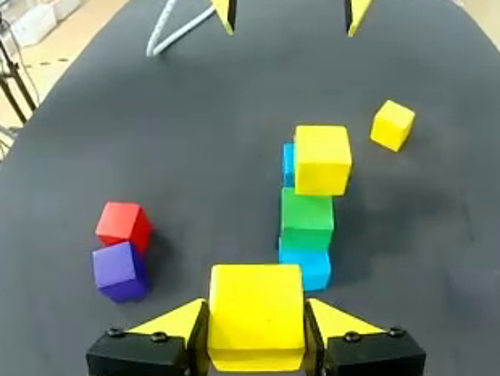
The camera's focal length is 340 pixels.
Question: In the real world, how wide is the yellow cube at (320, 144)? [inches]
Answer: Looks like 1.2 in.

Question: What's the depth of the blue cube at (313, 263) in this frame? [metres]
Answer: Close to 0.210 m.

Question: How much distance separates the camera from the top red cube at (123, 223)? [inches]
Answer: It's roughly 9.1 in from the lens.

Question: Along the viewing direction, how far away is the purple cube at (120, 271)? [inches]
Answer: It's 8.1 in away.

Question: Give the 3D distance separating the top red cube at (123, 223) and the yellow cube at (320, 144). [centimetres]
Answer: It comes to 14.9 cm.

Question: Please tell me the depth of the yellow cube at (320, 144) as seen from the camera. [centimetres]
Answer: Roughly 19.2 cm.

